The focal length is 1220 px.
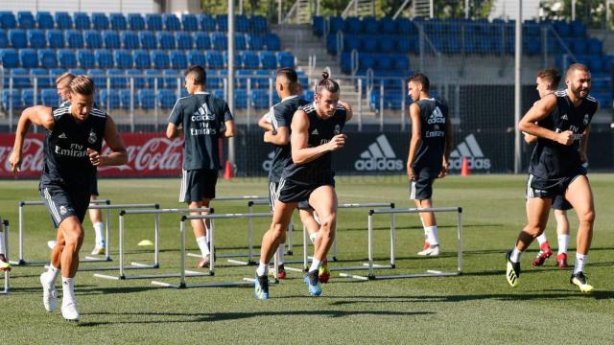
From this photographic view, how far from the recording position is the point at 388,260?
1379cm

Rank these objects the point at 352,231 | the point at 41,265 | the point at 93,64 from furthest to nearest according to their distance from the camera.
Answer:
the point at 93,64 → the point at 352,231 → the point at 41,265

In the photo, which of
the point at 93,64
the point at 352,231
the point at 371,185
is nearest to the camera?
the point at 352,231

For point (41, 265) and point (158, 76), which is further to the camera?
point (158, 76)

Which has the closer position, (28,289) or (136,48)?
(28,289)

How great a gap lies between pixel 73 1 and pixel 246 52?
20.0 ft

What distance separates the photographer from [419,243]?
51.9 feet

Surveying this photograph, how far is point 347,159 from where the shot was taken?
3600cm

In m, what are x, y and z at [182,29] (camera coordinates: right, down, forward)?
(-4.20, -4.85, 41.28)

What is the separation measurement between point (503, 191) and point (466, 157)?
9.91 meters

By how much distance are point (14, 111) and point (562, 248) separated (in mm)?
24174

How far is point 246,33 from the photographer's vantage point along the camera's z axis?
137 feet

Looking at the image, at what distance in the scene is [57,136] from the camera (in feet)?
31.1

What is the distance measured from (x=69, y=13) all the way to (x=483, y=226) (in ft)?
82.0

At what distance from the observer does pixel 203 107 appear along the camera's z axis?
1345cm

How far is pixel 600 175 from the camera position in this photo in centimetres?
3566

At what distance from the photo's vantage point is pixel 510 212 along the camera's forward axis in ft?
70.0

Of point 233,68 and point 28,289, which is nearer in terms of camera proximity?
point 28,289

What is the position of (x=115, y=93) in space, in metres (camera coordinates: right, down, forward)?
(-5.63, -2.33, 35.94)

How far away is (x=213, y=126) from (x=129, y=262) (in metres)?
1.80

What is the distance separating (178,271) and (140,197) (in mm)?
12639

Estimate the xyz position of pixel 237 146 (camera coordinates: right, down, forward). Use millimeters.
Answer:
(-2031, -770, 35688)

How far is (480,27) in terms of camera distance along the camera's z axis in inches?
1741
